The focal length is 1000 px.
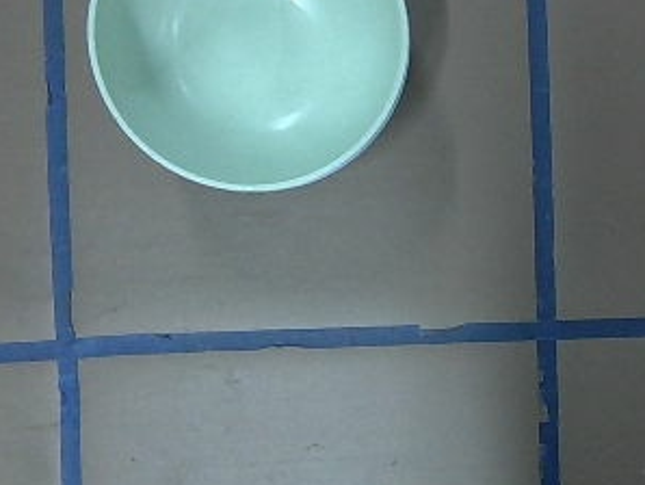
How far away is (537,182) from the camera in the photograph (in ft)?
1.624

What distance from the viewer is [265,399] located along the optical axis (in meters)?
0.516

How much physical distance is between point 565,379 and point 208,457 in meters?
0.184

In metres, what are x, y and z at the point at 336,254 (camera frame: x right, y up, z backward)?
(0.007, -0.006, -0.510)

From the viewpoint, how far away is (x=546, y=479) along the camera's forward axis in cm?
49.9

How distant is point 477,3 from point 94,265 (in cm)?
23.3

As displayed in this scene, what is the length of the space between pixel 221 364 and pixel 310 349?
45mm

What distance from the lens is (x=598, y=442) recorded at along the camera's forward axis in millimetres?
495

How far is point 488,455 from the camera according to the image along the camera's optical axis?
502 mm

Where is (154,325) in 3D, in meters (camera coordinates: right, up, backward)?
(-0.083, -0.042, -0.522)

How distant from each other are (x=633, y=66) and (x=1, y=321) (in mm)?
342

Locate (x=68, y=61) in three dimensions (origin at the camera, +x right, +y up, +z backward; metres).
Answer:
(-0.126, 0.091, -0.525)

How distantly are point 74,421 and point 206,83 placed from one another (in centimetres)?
18.2

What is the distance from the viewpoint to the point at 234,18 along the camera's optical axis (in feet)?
1.647

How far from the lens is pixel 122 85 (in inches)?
18.43

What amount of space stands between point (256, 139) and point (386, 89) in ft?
0.241

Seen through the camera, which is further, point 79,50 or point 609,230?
point 79,50

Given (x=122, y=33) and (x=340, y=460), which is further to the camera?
(x=340, y=460)

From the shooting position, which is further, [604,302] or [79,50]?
[79,50]

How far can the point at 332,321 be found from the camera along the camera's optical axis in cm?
51.1

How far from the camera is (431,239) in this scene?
1.650ft
